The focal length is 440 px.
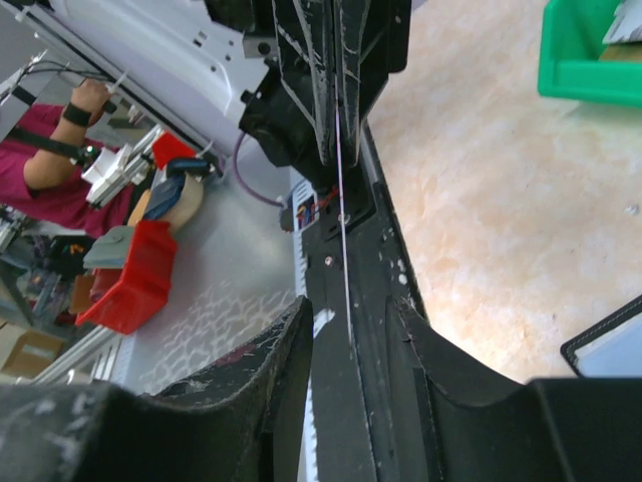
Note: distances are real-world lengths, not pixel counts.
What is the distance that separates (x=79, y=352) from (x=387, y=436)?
65.7 centimetres

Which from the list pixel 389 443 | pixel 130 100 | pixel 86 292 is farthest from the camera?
pixel 130 100

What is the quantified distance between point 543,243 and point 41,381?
890 millimetres

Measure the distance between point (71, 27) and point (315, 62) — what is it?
27.23 inches

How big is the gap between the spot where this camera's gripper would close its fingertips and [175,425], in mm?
108

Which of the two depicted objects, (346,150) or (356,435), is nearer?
(346,150)

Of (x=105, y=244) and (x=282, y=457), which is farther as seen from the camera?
(x=105, y=244)

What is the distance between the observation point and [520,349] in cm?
27.7

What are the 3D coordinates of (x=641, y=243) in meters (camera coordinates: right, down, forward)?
(0.204, 0.002, 0.255)

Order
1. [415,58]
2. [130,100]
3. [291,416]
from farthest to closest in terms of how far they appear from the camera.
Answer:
[130,100]
[415,58]
[291,416]

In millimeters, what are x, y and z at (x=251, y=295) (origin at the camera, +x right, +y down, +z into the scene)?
(-83, 66, 534)

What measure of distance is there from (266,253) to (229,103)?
19.8cm

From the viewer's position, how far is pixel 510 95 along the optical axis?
41.0 cm

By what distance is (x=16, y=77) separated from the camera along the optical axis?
708 mm

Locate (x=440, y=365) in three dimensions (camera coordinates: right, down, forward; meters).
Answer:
(0.024, 0.025, 0.084)

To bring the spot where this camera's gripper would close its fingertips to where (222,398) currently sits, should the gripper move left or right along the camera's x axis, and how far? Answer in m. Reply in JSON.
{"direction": "left", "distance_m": 0.025}

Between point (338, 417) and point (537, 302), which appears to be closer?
point (537, 302)

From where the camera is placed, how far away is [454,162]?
16.39 inches

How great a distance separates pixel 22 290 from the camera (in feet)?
11.931

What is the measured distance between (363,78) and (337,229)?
28.9 cm

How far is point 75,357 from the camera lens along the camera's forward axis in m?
0.782

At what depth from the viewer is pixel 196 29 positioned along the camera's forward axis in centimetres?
41.7

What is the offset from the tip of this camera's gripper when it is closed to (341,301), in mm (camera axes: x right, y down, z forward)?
(10, 37, 268)

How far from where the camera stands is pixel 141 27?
415 millimetres

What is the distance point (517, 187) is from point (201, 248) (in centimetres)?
51.1

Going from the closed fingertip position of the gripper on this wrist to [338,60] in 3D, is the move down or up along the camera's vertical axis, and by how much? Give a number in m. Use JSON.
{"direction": "up", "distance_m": 0.084}

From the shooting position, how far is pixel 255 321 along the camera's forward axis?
0.498 metres
